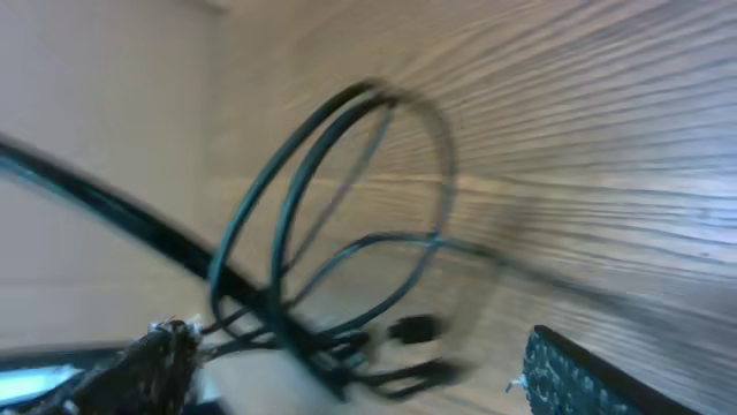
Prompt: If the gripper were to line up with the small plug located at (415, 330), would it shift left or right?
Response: right

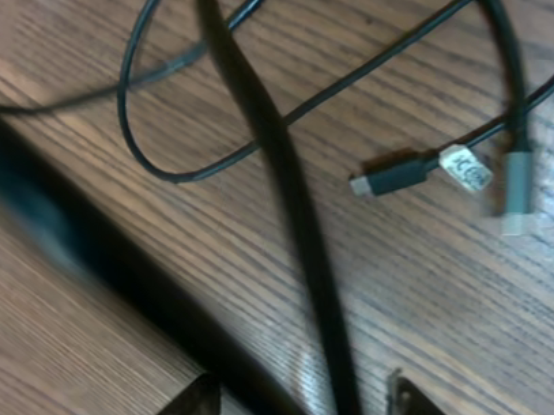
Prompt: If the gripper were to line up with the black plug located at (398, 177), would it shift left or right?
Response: right

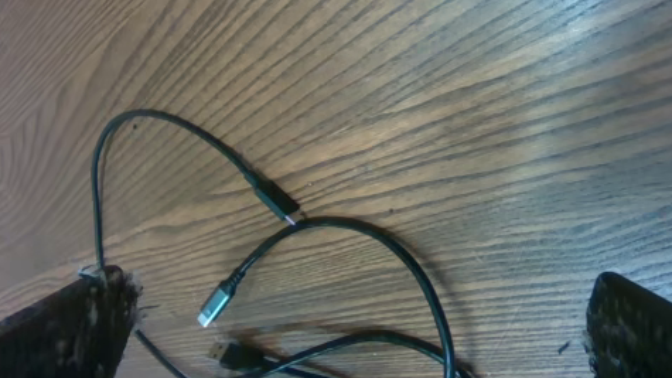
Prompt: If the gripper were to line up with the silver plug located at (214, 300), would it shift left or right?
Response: left

